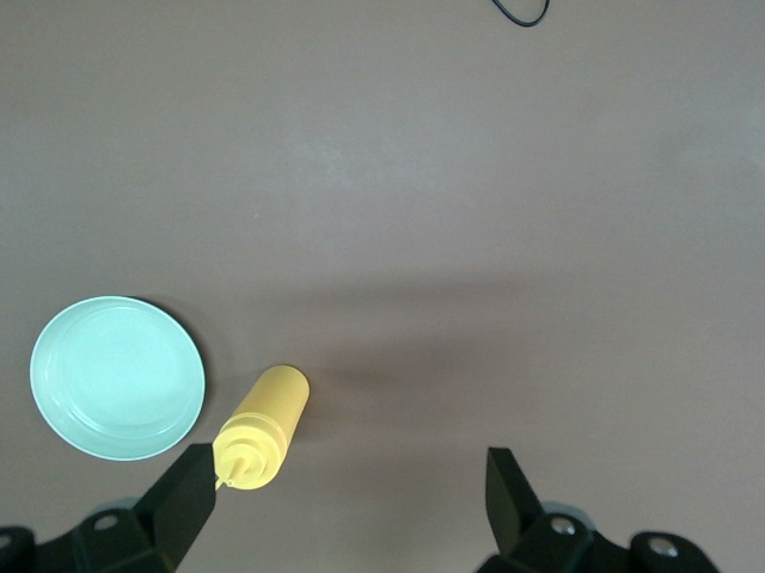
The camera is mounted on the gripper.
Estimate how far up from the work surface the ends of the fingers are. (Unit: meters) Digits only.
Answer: 0.388
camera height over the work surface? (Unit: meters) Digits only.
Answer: 0.542
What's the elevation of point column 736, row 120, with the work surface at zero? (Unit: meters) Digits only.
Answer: 0.000
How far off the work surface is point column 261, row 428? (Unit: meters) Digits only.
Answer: 0.163
